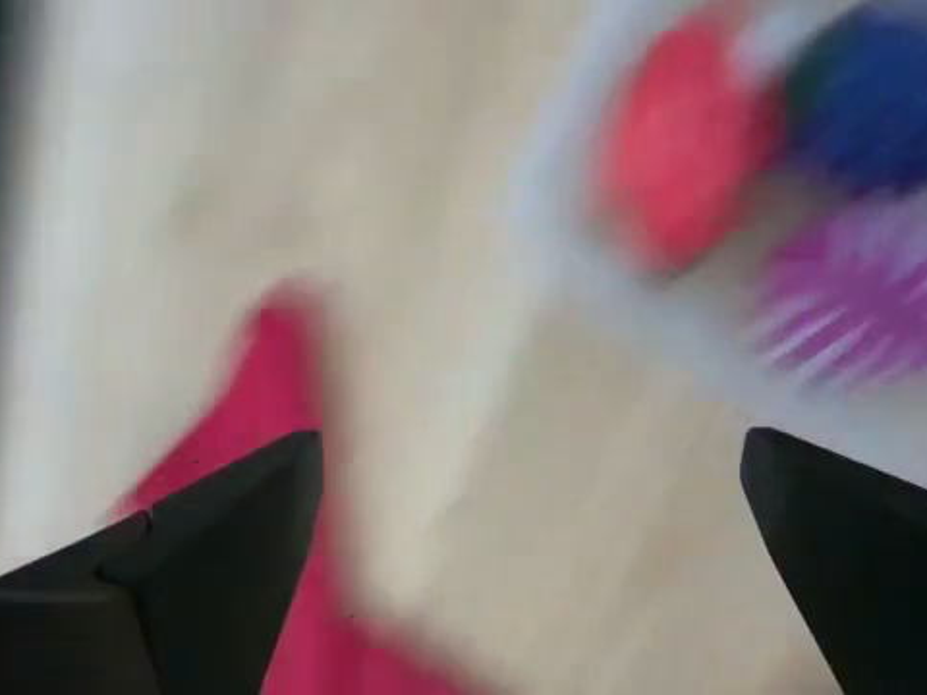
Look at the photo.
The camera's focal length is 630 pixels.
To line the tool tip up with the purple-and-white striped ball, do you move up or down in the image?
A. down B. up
B
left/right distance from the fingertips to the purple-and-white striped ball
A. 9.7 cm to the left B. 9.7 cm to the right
B
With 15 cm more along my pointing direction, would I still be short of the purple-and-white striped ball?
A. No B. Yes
A
